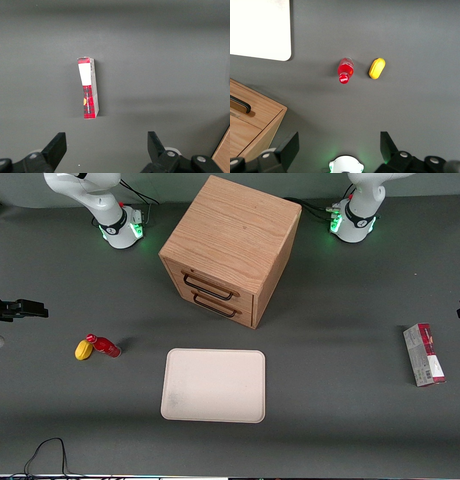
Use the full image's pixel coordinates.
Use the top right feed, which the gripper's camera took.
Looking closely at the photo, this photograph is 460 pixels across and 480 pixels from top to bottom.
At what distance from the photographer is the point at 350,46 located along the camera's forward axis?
1.700ft

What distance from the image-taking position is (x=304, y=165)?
2.550ft

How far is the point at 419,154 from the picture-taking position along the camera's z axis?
28.19 inches

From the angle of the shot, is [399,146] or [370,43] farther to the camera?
[399,146]

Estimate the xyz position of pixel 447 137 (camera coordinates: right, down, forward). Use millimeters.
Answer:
(489, 245, 666)

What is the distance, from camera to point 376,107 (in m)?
0.616

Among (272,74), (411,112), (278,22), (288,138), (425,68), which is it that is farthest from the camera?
(411,112)

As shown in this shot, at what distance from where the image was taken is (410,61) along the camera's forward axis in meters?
0.532

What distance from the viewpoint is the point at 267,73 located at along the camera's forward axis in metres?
0.574

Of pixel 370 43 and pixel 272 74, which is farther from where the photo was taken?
pixel 272 74

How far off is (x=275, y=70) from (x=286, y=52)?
0.095 metres

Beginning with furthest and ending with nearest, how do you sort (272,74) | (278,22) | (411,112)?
(411,112) > (272,74) > (278,22)

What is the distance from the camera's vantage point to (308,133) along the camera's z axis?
68.7 centimetres

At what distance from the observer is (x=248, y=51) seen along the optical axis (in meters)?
0.540

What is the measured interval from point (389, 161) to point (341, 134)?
2.047 ft

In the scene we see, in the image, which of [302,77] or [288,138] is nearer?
[288,138]

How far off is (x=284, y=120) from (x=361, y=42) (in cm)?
50.0

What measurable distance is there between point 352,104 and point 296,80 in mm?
259

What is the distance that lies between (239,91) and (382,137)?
63.7 cm

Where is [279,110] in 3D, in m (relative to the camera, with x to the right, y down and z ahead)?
(-0.290, 0.103, 0.590)

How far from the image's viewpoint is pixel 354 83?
1.887 feet

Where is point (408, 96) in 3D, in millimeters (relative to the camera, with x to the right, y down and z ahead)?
(265, 42, 589)

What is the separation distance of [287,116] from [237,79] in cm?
26.1
